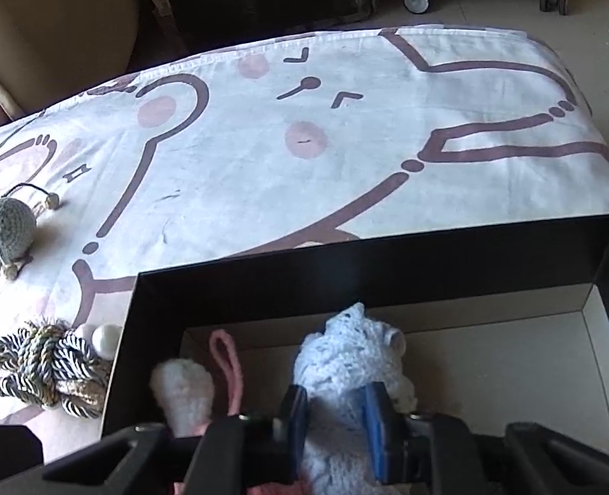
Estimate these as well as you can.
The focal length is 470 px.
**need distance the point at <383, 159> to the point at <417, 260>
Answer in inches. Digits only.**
5.4

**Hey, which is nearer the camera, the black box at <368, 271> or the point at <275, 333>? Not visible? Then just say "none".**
black box at <368, 271>

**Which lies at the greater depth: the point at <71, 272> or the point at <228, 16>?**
point at <228, 16>

